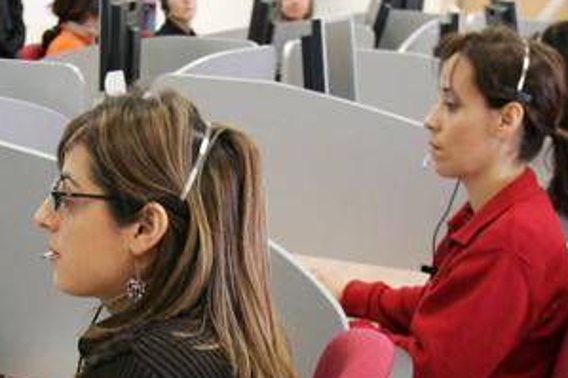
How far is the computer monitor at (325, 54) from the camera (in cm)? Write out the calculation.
Opposite edges: (337, 18), (338, 97)
Actual span ≈ 20.2 cm
Span in the image = √((338 - 337)² + (97 - 18)²) = 79 px
Focal length ≈ 1320 px
Depth = focal length × actual span / span in the image = 1320 × 20.2 / 79 = 337.5 cm
